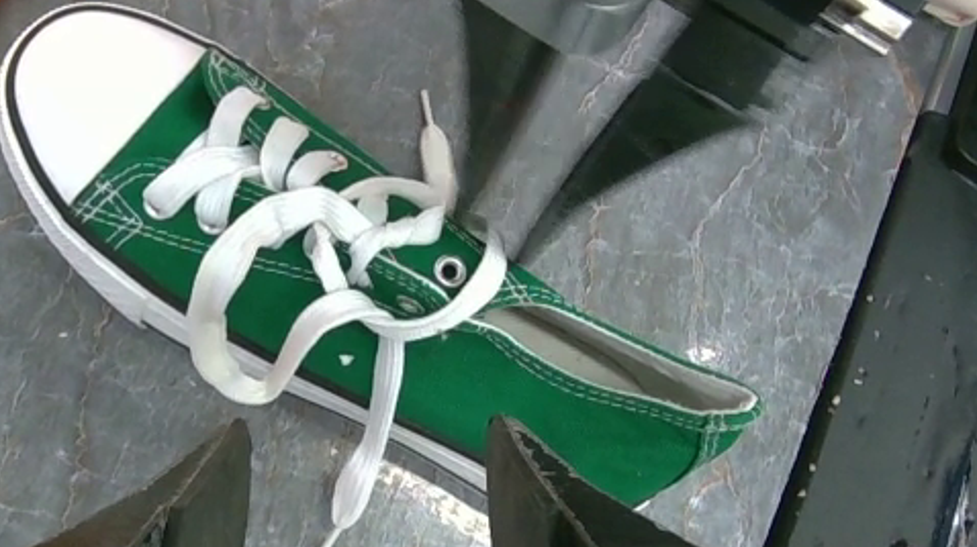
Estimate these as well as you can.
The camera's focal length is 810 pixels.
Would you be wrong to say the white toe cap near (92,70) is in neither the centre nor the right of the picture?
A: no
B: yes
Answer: A
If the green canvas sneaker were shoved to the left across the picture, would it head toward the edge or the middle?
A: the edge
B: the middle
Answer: A
